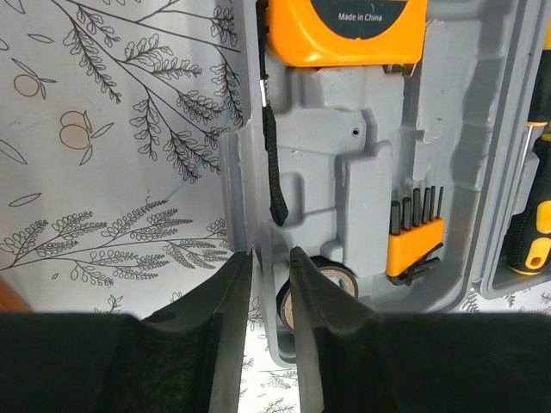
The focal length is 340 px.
[request] The tool case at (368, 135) left of the gripper?
[reply] No
[request] Sideways distance, fingertips to the black-and-yellow screwdriver? Answer in centimeters. Say it as you would aloud.
[reply] Right by fifteen centimetres
[request] Camera distance of the black-and-yellow screwdriver? Answer in centimeters. Say it as you would aloud.
[reply] Nineteen centimetres
